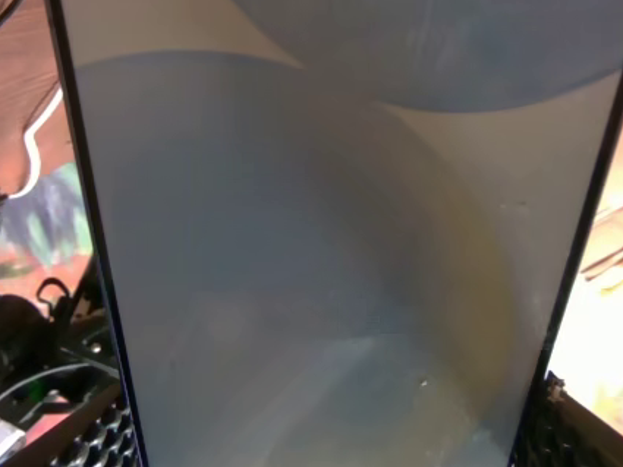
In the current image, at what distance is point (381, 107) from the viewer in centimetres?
6.3

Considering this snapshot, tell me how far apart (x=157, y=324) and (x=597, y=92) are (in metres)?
0.07

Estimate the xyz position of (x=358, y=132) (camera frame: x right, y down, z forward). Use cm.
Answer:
(0.6, -1.4, 6.4)

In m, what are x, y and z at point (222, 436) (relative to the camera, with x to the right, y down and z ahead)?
(-0.016, 0.037, 0.086)

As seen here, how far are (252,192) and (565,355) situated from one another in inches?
46.11

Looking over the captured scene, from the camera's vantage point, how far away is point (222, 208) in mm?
69

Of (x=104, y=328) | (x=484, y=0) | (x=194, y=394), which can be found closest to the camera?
(x=484, y=0)

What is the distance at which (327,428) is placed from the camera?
8.5 cm

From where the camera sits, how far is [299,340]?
7.8cm

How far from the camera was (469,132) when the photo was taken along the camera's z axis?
64 millimetres

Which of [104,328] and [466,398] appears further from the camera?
[104,328]

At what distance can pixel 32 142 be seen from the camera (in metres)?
0.56

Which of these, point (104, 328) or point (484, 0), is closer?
point (484, 0)

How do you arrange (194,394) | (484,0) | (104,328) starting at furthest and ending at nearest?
1. (104,328)
2. (194,394)
3. (484,0)

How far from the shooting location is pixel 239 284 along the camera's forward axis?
0.07m

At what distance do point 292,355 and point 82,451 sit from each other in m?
0.03

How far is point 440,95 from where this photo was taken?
0.204 ft

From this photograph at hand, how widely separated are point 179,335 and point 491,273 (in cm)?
5.0

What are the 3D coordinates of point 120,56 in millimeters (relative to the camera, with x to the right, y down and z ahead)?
(-24, -23, 61)

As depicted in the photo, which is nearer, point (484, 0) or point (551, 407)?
point (484, 0)

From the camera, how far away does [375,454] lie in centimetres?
8.8

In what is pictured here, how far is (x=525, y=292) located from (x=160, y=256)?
0.06m

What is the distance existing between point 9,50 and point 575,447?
0.43m
